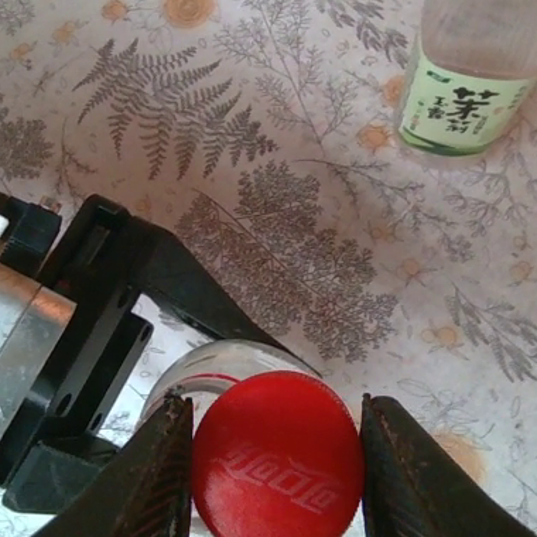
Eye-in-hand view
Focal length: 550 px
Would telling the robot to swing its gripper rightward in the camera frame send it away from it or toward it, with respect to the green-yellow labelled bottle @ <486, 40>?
toward it
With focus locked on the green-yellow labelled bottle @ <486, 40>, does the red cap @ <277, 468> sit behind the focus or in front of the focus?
in front of the focus
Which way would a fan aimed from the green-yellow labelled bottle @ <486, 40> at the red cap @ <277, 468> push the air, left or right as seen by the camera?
left
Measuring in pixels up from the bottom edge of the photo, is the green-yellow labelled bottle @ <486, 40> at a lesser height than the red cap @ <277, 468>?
no
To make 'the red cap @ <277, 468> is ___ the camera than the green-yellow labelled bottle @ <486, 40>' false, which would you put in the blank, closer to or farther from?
farther from
